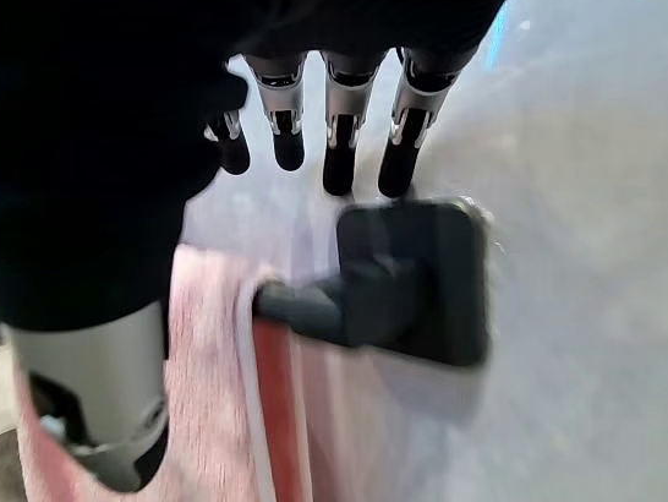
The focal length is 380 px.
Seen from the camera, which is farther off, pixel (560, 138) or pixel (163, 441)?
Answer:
pixel (560, 138)
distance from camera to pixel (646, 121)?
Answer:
around 12.4 centimetres
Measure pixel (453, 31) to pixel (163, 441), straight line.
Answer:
around 10.7 centimetres
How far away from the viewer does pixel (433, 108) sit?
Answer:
around 14.5 centimetres
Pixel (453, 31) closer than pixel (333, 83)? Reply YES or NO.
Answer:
YES
